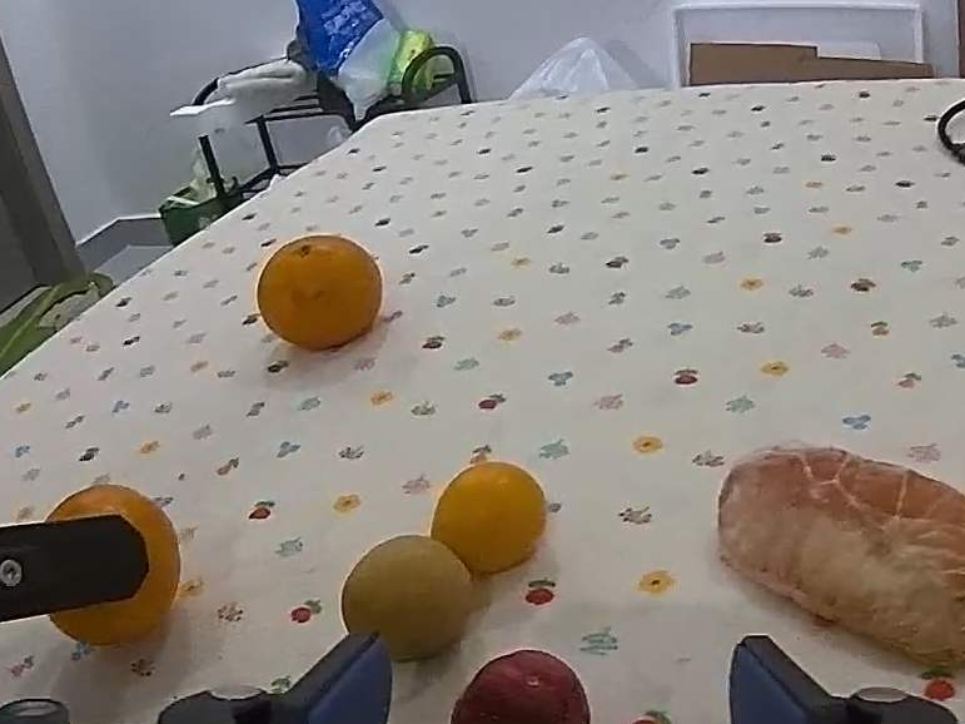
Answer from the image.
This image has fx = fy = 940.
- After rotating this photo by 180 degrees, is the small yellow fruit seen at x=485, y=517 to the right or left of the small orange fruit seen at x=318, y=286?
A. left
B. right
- A.
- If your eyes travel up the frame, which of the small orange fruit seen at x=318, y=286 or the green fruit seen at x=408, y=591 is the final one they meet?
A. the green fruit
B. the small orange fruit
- B.
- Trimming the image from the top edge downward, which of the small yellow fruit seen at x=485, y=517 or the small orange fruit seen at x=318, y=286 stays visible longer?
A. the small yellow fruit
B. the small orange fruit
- A.
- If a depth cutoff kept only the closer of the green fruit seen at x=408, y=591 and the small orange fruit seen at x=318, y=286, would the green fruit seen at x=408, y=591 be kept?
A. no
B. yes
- B.
